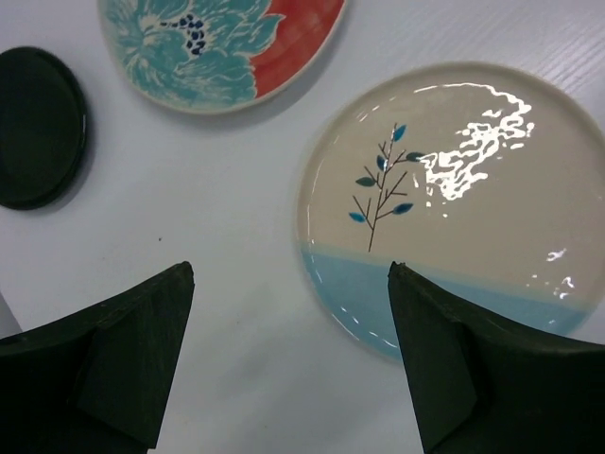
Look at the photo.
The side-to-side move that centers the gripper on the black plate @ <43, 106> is 236 mm to the left.
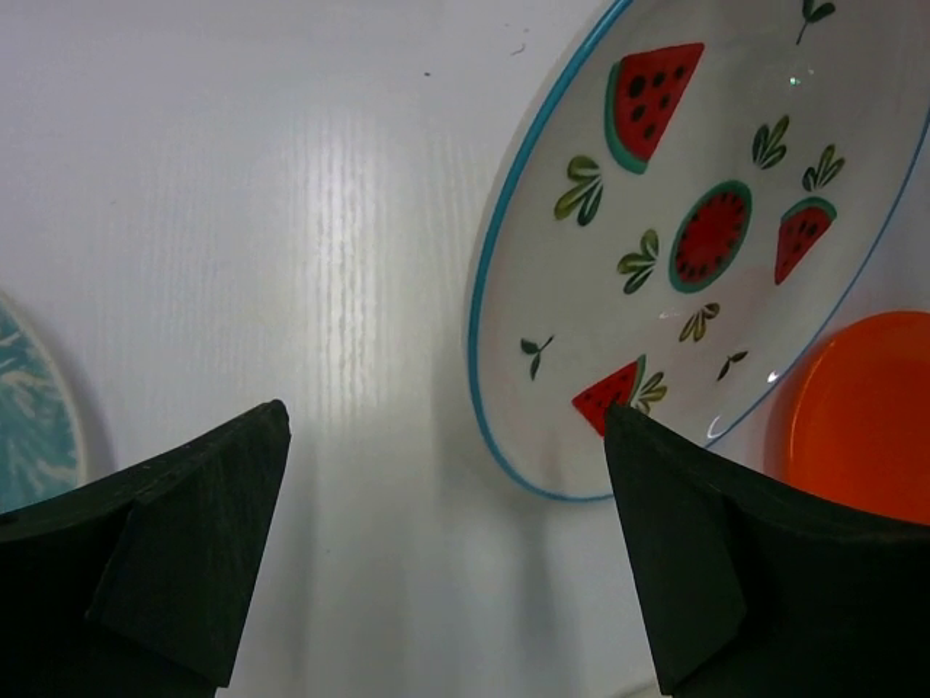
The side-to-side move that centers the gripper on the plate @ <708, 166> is 80 mm to the right.
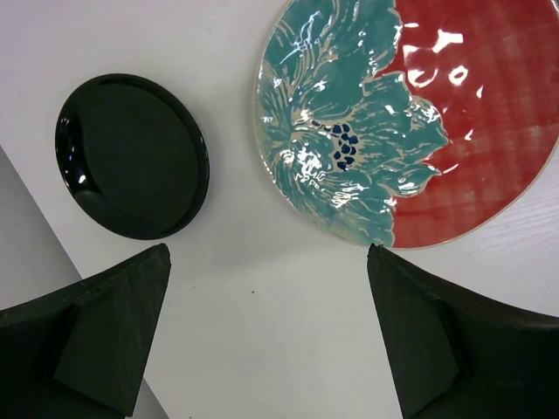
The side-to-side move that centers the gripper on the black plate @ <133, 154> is 128 mm to the left.
